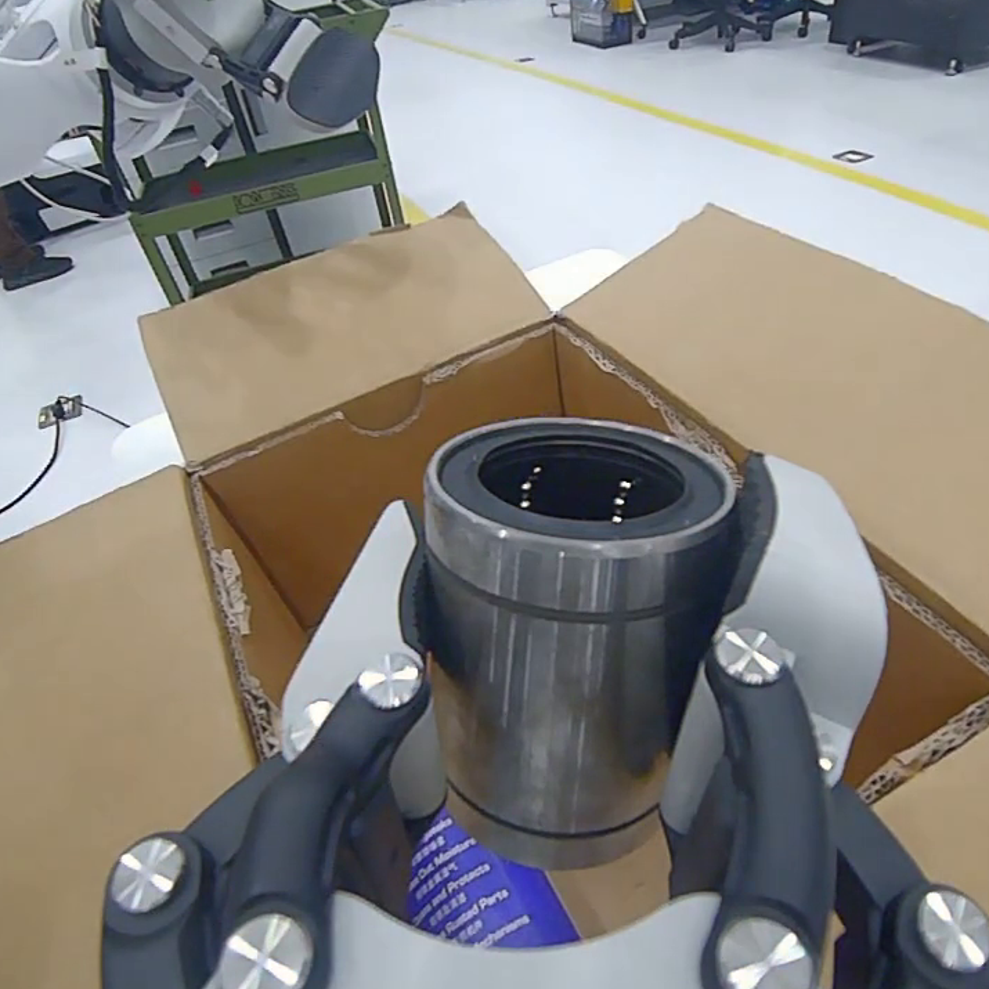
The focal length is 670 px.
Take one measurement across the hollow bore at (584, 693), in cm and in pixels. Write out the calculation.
Real size ≈ 8.0 cm
Edges: (576, 421), (590, 865)
Apparent size = sqrt((590 - 576)^2 + (865 - 421)^2) = 444 px
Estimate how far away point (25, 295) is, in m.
2.178
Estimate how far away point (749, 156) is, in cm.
240.7
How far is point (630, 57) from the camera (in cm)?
349.7
